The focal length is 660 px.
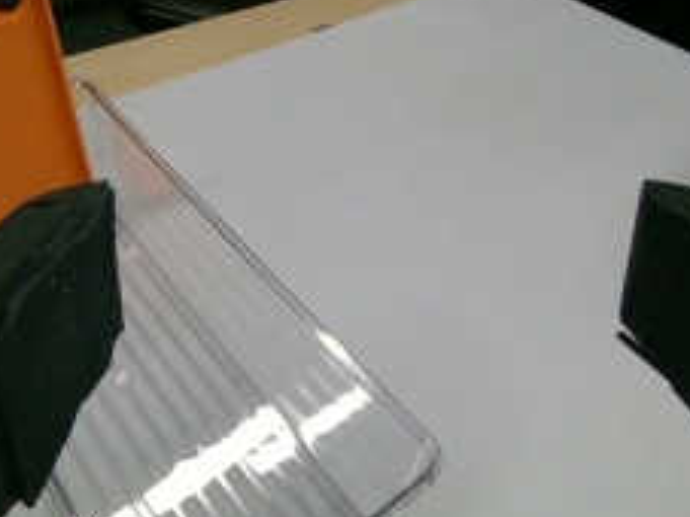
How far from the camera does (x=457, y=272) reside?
36.9 cm

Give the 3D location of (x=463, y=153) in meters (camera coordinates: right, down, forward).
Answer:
(0.081, -0.072, 0.449)

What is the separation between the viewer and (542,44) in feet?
1.931

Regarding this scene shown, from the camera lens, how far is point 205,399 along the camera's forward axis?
28.9 centimetres

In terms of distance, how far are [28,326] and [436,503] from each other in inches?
9.14

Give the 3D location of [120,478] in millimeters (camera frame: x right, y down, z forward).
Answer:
(-87, 85, 259)

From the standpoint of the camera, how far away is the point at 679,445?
0.310 meters

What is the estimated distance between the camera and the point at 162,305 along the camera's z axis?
1.054 ft

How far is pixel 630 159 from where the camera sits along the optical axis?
475 millimetres

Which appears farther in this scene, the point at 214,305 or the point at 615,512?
the point at 214,305

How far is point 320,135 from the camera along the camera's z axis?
0.441 metres

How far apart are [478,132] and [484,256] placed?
128 millimetres

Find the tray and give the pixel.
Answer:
[296, 357]

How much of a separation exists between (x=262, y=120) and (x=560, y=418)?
0.869ft

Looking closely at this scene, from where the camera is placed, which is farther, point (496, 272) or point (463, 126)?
point (463, 126)

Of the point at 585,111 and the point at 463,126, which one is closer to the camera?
the point at 463,126

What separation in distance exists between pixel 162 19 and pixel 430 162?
0.746 m

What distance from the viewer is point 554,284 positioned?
14.70 inches
